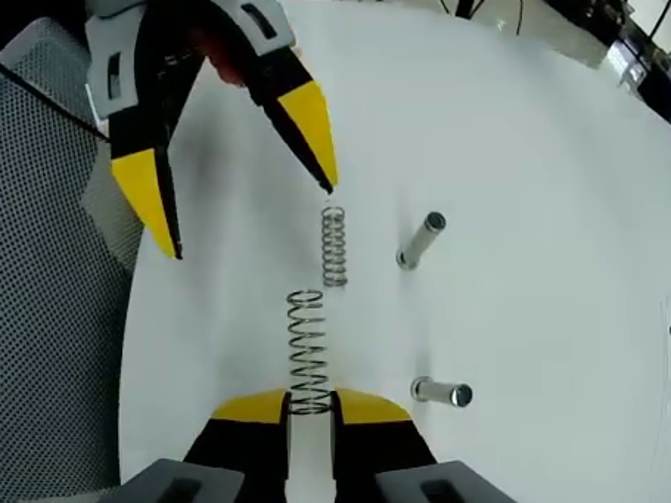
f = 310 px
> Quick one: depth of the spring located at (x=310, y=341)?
about 0.193m
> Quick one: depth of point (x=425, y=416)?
about 0.179m
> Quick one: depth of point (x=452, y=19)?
about 0.369m
